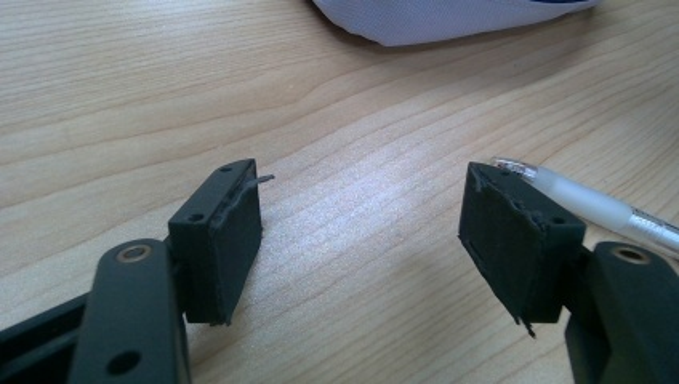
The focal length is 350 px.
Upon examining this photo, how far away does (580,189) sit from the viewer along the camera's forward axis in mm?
132

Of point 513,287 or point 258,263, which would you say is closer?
point 513,287

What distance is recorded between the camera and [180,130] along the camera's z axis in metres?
0.117

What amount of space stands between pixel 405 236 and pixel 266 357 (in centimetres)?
5.7

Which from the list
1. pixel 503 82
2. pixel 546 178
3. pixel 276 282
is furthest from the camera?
pixel 503 82

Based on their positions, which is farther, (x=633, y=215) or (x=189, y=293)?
(x=633, y=215)

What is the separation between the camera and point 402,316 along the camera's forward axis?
0.103 m

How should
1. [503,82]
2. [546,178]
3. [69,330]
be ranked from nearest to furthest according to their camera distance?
[69,330]
[546,178]
[503,82]

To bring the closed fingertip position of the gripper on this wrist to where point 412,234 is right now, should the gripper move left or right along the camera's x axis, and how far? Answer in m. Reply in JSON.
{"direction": "right", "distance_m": 0.020}

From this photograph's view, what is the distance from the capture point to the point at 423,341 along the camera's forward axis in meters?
0.101

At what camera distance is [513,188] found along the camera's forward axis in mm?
83

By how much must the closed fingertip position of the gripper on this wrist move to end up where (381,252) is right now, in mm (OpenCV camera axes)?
(9, 24, 4)

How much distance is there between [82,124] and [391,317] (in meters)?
0.114

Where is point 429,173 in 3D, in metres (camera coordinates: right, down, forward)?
(0.034, -0.007, 0.132)

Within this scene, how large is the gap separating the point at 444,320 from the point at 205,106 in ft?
0.353

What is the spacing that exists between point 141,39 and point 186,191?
70 millimetres

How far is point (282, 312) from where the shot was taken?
96mm

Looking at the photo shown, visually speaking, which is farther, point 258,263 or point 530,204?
point 258,263

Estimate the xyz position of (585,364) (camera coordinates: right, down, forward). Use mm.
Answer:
(45, 32, 63)

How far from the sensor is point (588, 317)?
6.5 cm

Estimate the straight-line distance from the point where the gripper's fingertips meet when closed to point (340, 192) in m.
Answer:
0.013

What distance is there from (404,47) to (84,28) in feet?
0.433

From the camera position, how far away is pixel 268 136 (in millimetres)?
124

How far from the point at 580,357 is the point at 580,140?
13.0cm

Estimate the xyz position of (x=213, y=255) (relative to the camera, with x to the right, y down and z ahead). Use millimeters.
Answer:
(-24, 12, 65)

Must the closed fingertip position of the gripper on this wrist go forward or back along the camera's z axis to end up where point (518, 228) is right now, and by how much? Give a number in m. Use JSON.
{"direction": "back", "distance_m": 0.031}

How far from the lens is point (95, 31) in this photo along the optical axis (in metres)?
0.129
